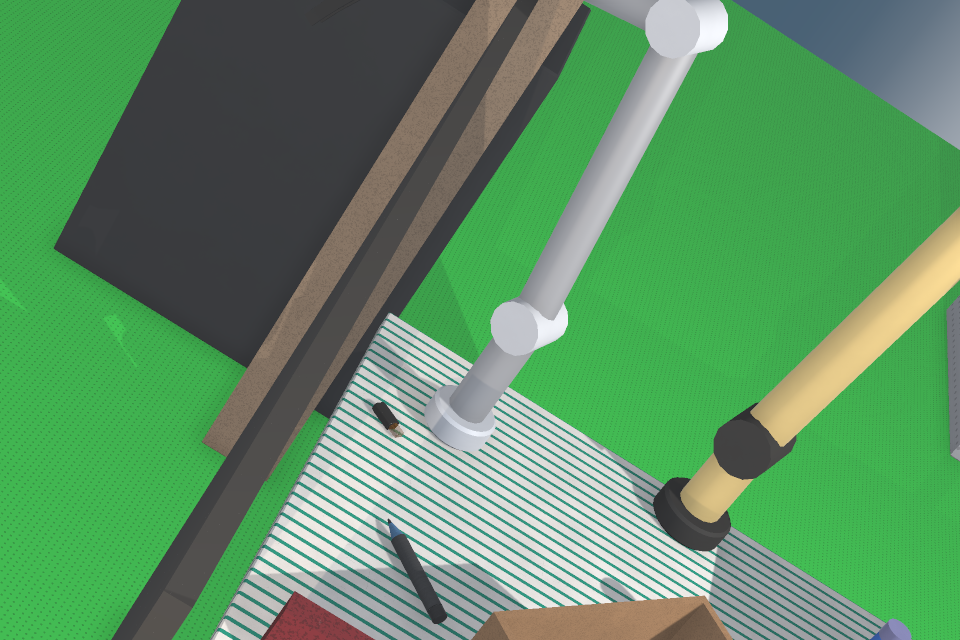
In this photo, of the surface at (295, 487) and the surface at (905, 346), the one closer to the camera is the surface at (295, 487).
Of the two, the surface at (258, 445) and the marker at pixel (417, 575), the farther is the marker at pixel (417, 575).
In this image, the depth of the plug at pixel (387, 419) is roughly 7 ft.
